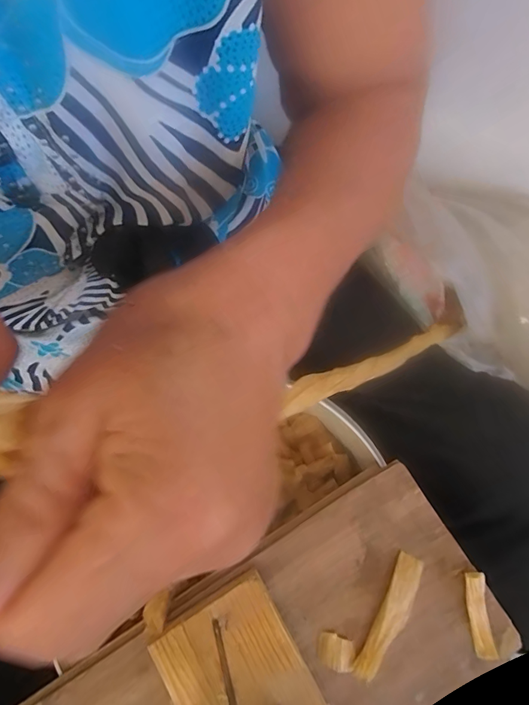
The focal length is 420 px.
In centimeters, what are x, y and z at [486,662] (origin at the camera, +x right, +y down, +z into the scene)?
(16.3, 22.7, 30.5)

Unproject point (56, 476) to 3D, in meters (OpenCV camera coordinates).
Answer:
(-0.049, 0.029, 0.097)

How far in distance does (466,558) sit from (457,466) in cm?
7.2

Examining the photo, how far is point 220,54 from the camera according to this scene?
0.165 meters

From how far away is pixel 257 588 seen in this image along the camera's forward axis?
0.298 meters

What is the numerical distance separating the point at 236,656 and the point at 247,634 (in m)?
0.015

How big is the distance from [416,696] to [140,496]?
0.332 m

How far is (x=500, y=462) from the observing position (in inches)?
13.92

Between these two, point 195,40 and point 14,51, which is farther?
point 195,40

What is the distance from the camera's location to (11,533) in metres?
0.094

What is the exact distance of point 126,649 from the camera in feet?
0.993

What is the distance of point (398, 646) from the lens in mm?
308

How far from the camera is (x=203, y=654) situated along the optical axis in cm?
28.6

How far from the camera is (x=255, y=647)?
290 mm

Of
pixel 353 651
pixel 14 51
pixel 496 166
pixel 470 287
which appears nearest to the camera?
pixel 14 51

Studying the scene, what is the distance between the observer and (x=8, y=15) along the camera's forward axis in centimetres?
12.8

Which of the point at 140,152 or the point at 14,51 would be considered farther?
the point at 140,152

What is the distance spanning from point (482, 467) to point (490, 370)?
8.3cm

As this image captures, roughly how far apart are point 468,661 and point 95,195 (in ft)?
1.289

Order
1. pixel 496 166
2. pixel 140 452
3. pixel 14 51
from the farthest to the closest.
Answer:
pixel 496 166 → pixel 14 51 → pixel 140 452

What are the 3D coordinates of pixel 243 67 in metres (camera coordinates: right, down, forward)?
(-0.009, -0.117, 0.171)

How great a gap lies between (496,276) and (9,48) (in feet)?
1.242

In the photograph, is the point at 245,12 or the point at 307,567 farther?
the point at 307,567
